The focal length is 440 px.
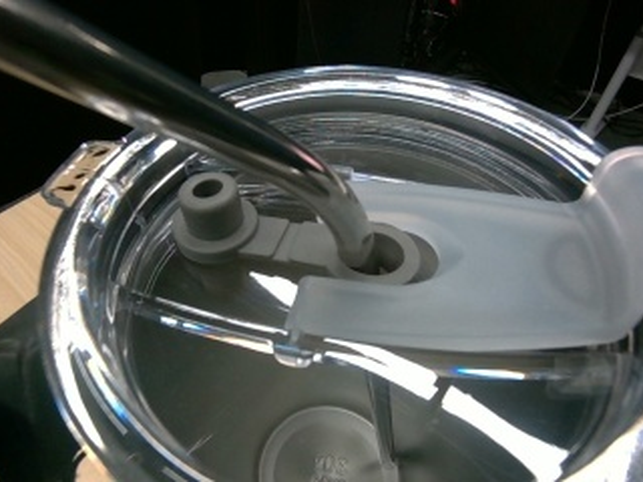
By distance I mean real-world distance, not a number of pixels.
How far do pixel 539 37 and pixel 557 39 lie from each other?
0.062 meters

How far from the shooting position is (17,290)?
0.425 meters

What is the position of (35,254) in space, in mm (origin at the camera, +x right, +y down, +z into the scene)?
(-309, 14, 457)

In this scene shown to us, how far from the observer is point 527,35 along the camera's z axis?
4.711 feet

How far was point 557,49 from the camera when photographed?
137.1cm

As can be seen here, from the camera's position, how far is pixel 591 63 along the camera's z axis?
5.274ft

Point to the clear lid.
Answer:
[380,292]

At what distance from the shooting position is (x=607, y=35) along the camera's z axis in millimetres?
1525

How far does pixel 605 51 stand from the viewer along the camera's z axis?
155.7 cm

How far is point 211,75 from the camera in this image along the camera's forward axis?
5.692 feet

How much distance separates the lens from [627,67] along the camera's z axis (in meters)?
1.431

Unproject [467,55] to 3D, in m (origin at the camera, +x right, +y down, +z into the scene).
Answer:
(0.554, -0.709, 1.680)
